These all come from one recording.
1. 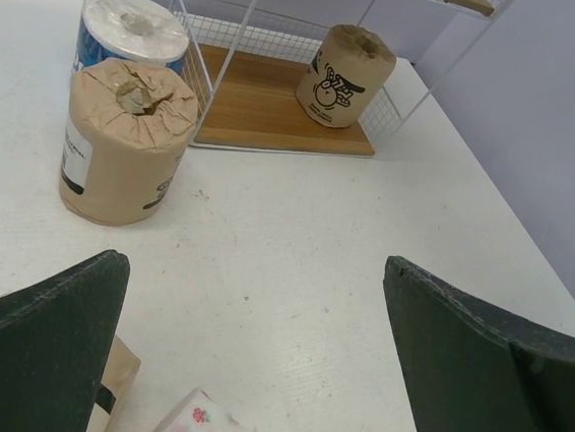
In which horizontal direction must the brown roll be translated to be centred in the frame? Right.
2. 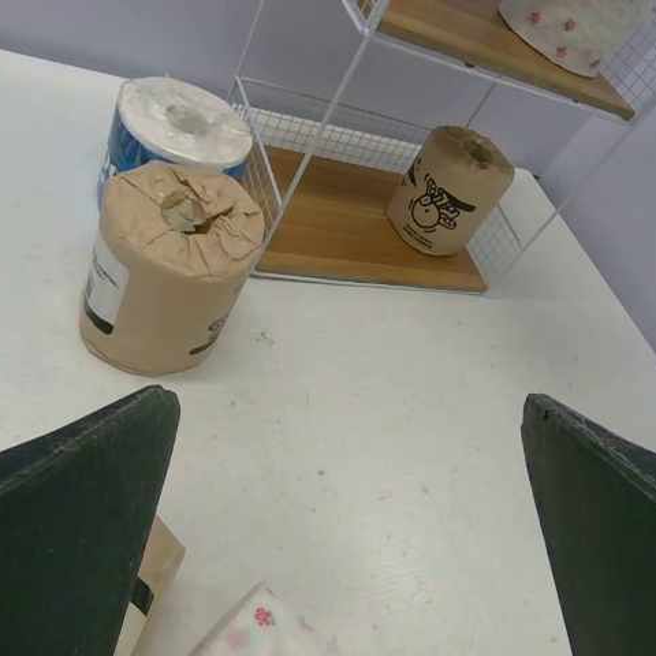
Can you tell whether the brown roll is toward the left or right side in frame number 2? Right.
